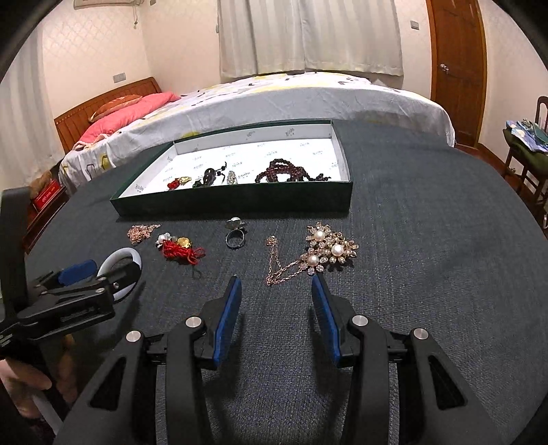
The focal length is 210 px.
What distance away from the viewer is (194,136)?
37.5 cm

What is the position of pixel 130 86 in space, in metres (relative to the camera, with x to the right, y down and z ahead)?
(-1.446, -1.418, 1.320)

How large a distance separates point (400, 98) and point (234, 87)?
0.896 metres

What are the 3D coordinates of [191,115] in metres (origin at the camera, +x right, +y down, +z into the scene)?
(-0.283, -0.378, 0.578)

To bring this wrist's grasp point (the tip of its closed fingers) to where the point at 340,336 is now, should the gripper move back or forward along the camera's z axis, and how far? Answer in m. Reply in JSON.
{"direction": "back", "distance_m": 0.059}

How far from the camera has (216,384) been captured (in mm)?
104

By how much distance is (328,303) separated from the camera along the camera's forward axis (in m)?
0.090

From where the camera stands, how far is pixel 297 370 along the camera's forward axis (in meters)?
0.108

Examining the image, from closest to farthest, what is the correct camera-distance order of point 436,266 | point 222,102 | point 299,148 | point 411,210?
point 436,266 < point 411,210 < point 299,148 < point 222,102

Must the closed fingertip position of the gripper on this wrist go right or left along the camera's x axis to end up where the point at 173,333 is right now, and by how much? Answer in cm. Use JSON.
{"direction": "left", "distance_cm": 4.1}

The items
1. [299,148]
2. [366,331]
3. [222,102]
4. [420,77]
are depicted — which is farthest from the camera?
[420,77]

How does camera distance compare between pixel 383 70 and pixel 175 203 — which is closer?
pixel 175 203

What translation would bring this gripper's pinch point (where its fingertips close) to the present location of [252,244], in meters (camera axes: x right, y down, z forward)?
(-0.023, -0.023, 0.060)

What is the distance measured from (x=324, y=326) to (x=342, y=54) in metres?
1.982

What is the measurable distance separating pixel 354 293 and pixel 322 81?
0.794 m

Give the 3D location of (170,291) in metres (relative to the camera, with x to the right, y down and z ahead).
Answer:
(-0.093, 0.054, 0.161)

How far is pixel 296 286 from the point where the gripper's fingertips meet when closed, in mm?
28

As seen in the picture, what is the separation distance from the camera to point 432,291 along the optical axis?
0.126 metres

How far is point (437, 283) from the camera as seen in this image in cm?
12.9

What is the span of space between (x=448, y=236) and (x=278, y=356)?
0.191 meters

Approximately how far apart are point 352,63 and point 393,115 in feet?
4.592

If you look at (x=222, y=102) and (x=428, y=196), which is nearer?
(x=428, y=196)

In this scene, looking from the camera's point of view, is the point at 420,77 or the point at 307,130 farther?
the point at 420,77

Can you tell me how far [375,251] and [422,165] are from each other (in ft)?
0.662

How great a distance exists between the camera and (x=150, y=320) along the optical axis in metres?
0.141

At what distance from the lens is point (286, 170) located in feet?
0.874

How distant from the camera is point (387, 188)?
0.734ft
